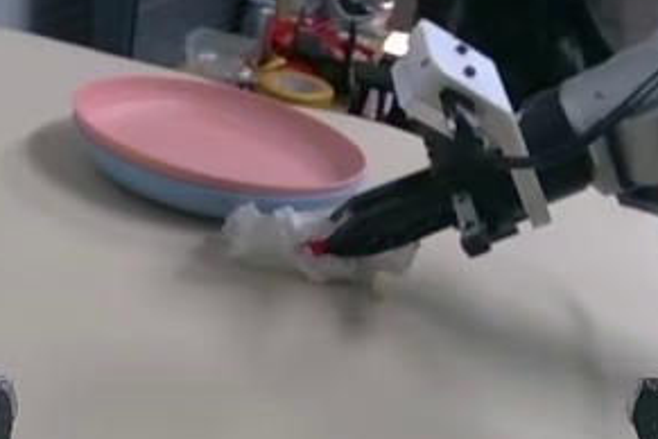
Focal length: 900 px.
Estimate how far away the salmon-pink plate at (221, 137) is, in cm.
58.8
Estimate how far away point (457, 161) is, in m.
0.43
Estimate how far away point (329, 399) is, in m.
0.38
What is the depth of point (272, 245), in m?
0.48
